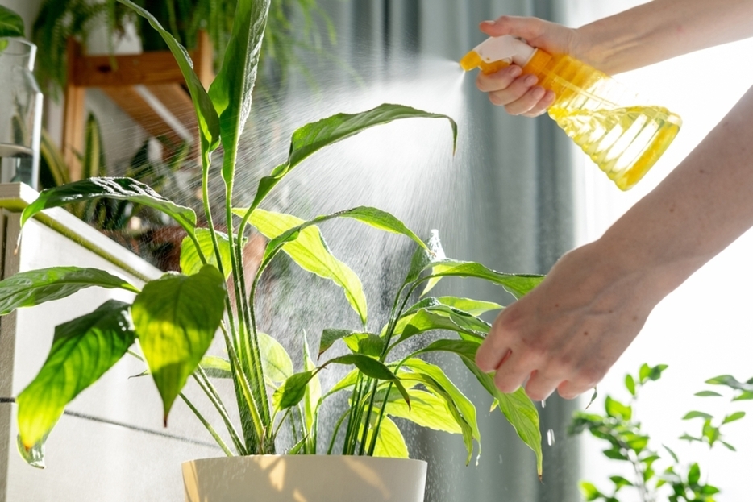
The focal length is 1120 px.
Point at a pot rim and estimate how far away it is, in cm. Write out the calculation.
Location: (305, 457)
Opposite edges: (184, 462), (426, 462)
Apparent size = 426 - 184 = 242 px
Physical size ~ 19.4 cm
Depth = focal length * physical size / apparent size = 1120 * 19.4 / 242 = 89.8 cm
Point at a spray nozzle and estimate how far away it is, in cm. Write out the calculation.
Location: (497, 54)
Opposite edges: (460, 61), (534, 47)
Apparent size = sqrt((534 - 460)**2 + (61 - 47)**2) = 75 px
Physical size ~ 7.5 cm
Depth = focal length * physical size / apparent size = 1120 * 7.5 / 75 = 112.0 cm
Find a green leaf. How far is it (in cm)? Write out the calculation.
Location: (335, 134)
Opposite edges: (260, 181), (445, 115)
Apparent size = sqrt((445 - 260)**2 + (181 - 115)**2) = 196 px
Physical size ~ 16.0 cm
Depth = focal length * physical size / apparent size = 1120 * 16.0 / 196 = 91.4 cm
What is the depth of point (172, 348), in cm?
74.1
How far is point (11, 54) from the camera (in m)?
1.271
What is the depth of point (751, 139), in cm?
84.9
